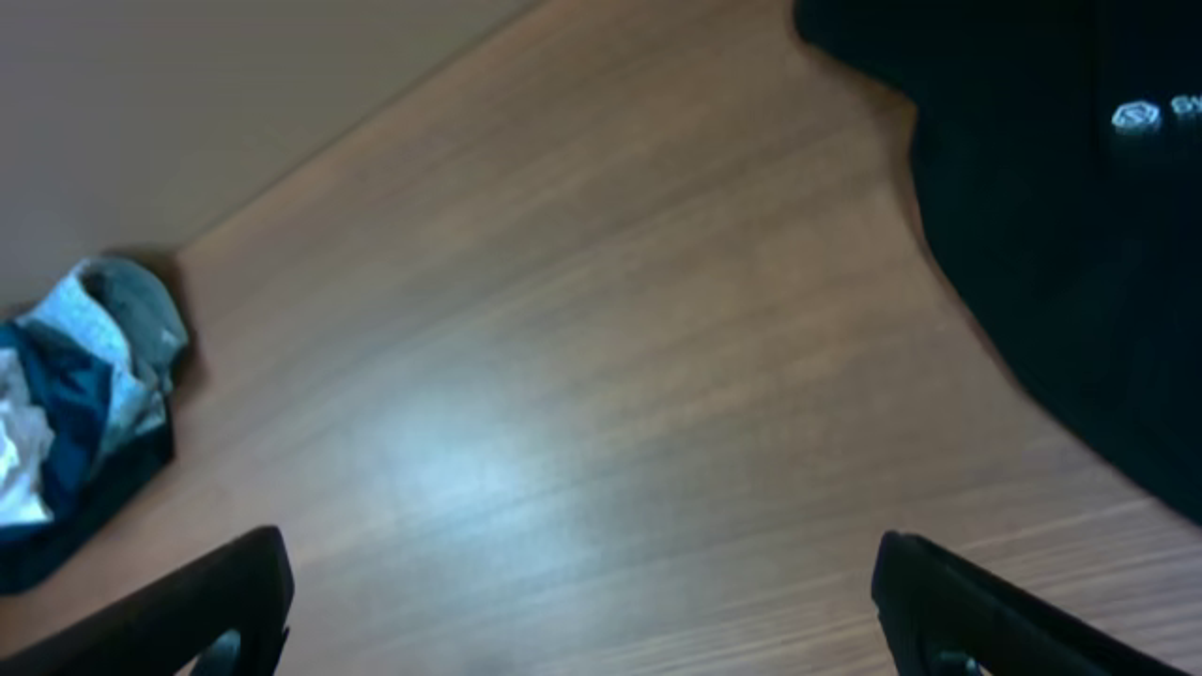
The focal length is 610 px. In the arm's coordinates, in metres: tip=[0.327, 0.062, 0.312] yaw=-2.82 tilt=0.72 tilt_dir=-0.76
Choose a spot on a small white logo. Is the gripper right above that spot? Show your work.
Small white logo: at (1137, 115)
Where the gripper would land: (791, 480)
Error right in the image ≈ 0.197 m
Error up in the image ≈ 0.201 m
Image right, in the arm's axes = (cos(yaw), sin(yaw)) = (cos(-2.82), sin(-2.82)) = (-0.949, -0.316)
Image up, in the arm's axes = (-sin(yaw), cos(yaw)) = (0.316, -0.949)
Move = error right × image right + error up × image up = 0.197 × (-0.949, -0.316) + 0.201 × (0.316, -0.949) = (-0.123, -0.253) m
Goal = tip + move = (0.327, 0.062) + (-0.123, -0.253) = (0.204, -0.191) m
Length of the move = √((-0.123)² + (-0.253)²) = 0.281 m
Lined up (within 0.02 m)? 0.281 ≥ 0.02, so no
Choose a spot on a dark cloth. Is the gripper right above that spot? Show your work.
Dark cloth: at (1058, 198)
Where the gripper would land: (791, 480)
Error right in the image ≈ 0.158 m
Error up in the image ≈ 0.161 m
Image right, in the arm's axes = (cos(yaw), sin(yaw)) = (cos(-2.82), sin(-2.82)) = (-0.949, -0.316)
Image up, in the arm's axes = (-sin(yaw), cos(yaw)) = (0.316, -0.949)
Move = error right × image right + error up × image up = 0.158 × (-0.949, -0.316) + 0.161 × (0.316, -0.949) = (-0.099, -0.203) m
Goal = tip + move = (0.327, 0.062) + (-0.099, -0.203) = (0.228, -0.141) m
Length of the move = √((-0.099)² + (-0.203)²) = 0.226 m
Lined up (within 0.02 m)? 0.226 ≥ 0.02, so no
